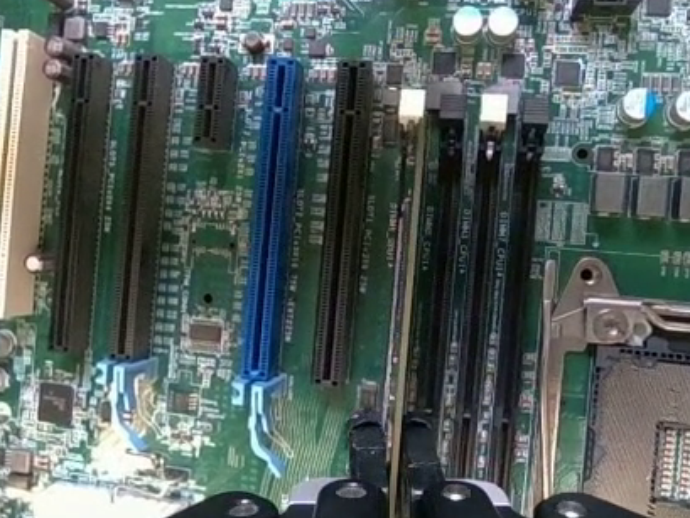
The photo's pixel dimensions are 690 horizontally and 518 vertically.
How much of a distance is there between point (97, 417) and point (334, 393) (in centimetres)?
7.6

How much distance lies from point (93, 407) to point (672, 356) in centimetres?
16.7

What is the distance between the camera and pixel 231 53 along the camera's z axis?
0.648 feet

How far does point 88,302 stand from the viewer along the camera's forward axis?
201 millimetres

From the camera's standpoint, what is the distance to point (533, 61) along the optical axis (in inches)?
7.16

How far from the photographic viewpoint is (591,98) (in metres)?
0.179

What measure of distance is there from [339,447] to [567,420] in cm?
6.3

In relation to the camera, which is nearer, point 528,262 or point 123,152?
point 528,262

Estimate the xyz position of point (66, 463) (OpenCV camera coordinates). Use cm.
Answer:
(-8.7, 6.4, 20.6)

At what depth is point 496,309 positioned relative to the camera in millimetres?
180

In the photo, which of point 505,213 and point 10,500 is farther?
point 10,500

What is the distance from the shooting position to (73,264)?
0.643 ft

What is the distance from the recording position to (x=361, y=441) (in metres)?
0.145

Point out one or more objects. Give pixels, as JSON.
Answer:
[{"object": "ram", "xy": [405, 282]}]

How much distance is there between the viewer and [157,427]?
0.200m

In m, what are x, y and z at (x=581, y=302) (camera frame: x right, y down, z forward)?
(0.063, 0.012, 0.178)

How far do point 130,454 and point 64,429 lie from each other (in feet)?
0.076
